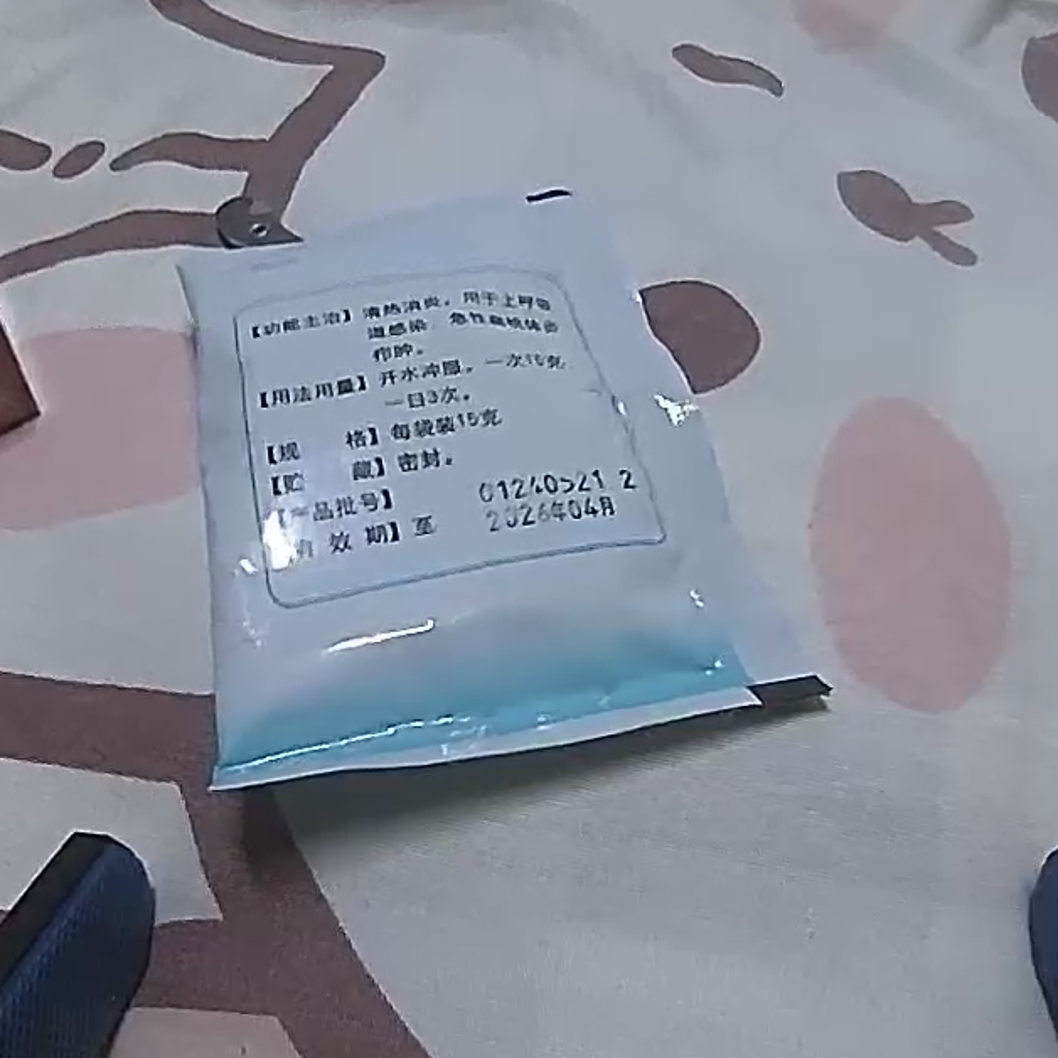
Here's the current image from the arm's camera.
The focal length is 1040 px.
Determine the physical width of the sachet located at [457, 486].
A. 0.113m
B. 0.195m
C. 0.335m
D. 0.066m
D.
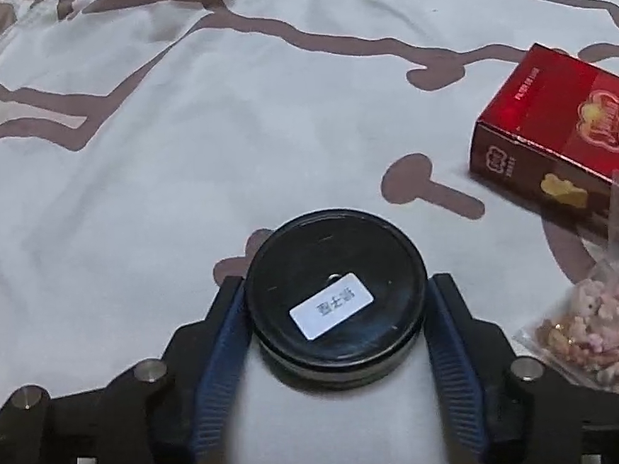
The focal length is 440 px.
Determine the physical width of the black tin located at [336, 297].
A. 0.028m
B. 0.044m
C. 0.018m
B.
